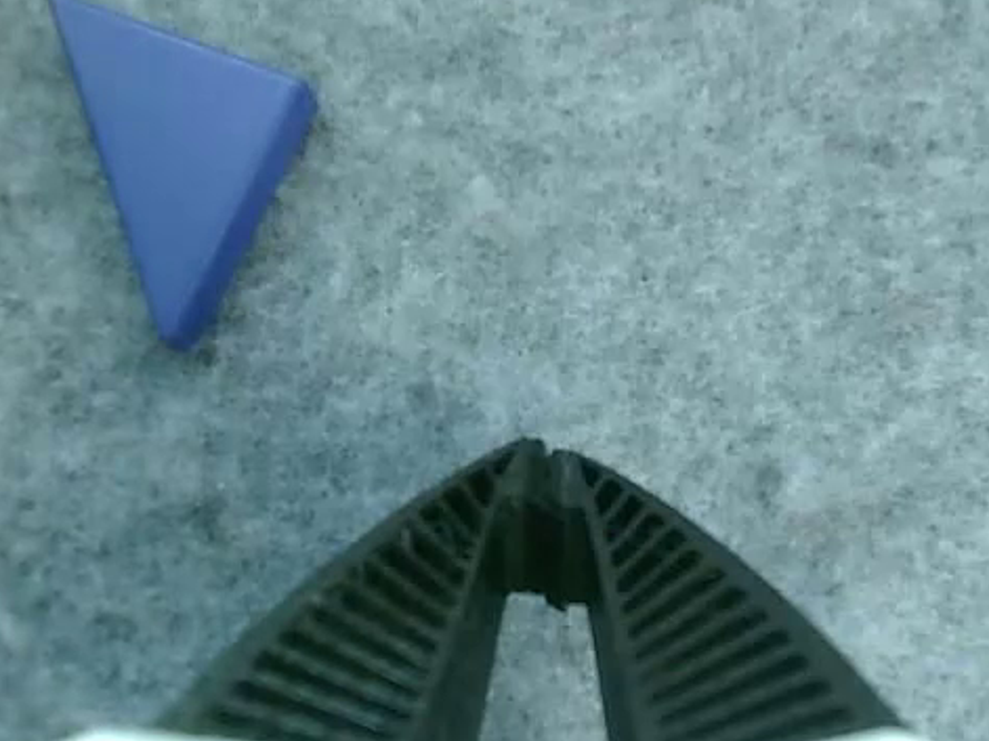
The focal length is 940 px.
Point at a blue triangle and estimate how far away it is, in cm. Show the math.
Location: (200, 126)
Endpoints: (107, 174), (316, 105)
Apparent span = √((316 - 107)² + (174 - 105)²) = 220 px
Physical span ≈ 3.3 cm
Distance = focal length × physical span / apparent span = 940 × 3.3 / 220 = 14.1 cm
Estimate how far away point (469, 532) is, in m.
0.109
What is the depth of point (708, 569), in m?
0.100
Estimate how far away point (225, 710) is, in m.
0.081
